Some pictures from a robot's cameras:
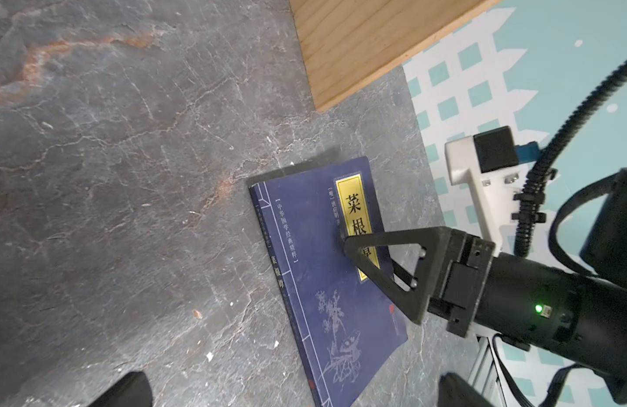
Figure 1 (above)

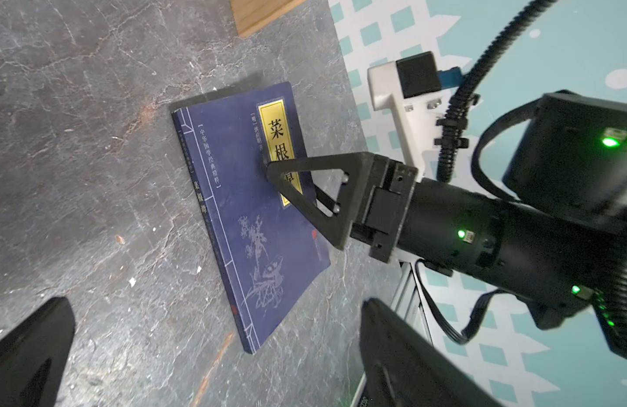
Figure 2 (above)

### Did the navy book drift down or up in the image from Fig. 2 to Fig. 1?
Down.

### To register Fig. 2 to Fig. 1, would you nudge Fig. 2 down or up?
Down.

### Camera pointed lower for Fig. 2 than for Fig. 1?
Yes.

